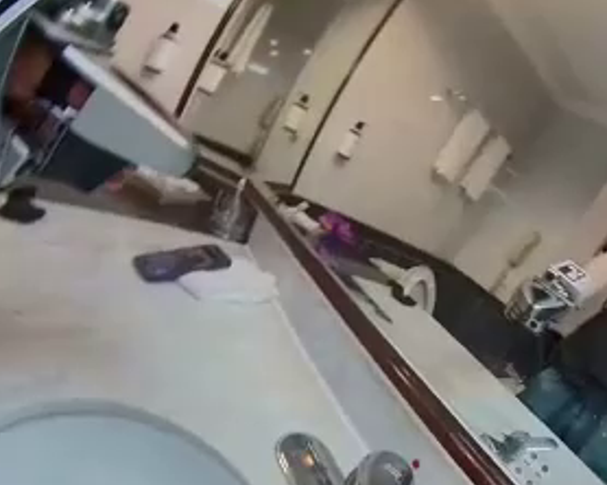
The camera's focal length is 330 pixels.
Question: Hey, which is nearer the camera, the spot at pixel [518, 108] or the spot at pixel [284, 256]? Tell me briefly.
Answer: That would be the spot at pixel [284, 256].

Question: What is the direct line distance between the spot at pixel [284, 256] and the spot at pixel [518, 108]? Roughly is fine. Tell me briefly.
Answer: Somewhere around 1.7 meters.

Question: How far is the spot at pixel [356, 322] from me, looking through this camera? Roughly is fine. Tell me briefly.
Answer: I'd estimate 0.4 meters.

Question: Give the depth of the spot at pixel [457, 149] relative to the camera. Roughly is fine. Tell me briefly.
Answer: About 1.6 meters from the camera.

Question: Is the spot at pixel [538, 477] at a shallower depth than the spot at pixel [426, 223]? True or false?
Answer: True

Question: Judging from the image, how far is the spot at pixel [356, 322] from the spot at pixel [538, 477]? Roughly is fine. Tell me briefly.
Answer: It's about 0.5 meters.

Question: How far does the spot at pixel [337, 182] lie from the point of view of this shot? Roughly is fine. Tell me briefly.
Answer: About 1.6 meters from the camera.

